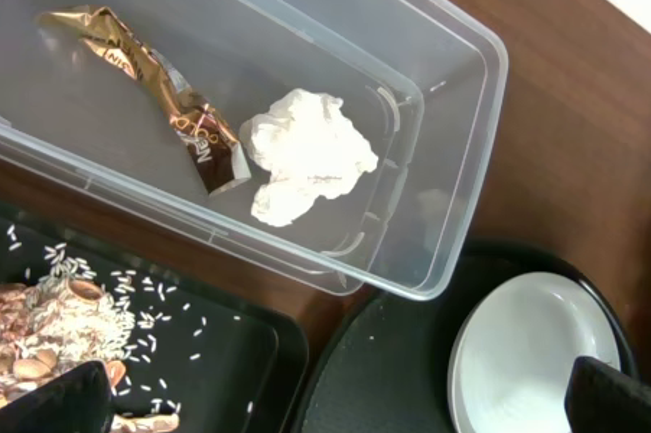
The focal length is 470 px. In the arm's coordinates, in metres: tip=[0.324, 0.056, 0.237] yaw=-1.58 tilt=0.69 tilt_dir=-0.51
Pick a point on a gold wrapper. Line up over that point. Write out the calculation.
Gold wrapper: pixel (199, 124)
Where the gripper would land: (208, 310)
Gap right in the image ≈ -0.015 m
Gap up in the image ≈ 0.120 m
Image right, in the arm's axes = (cos(yaw), sin(yaw)) = (cos(-1.58), sin(-1.58)) = (-0.009, -1.000)
Image up, in the arm's axes = (-sin(yaw), cos(yaw)) = (1.000, -0.009)
Move = gap right × image right + gap up × image up = -0.015 × (-0.009, -1.000) + 0.120 × (1.000, -0.009) = (0.120, 0.014) m
Goal = tip + move = (0.324, 0.056) + (0.120, 0.014) = (0.444, 0.070) m
Length of the move = √(0.120² + 0.014²) = 0.121 m
Lined up to begin with (within 0.02 m)? 0.121 ≥ 0.02, so no
